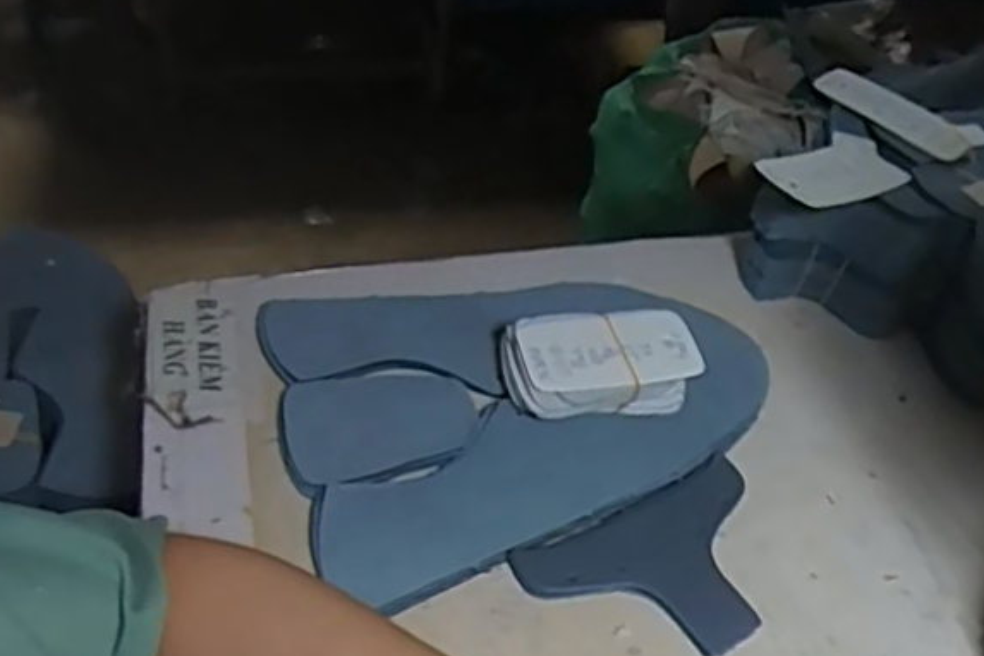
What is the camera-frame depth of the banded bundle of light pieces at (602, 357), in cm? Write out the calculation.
Edge pixels: (500, 370), (704, 361)
Physical size across the line of sight ~ 11.8 cm
Size in pixels = sqrt((704 - 500)**2 + (370 - 361)**2) = 204 px
Focal length ~ 960 px
Depth = focal length * physical size / size in pixels = 960 * 11.8 / 204 = 55.5 cm
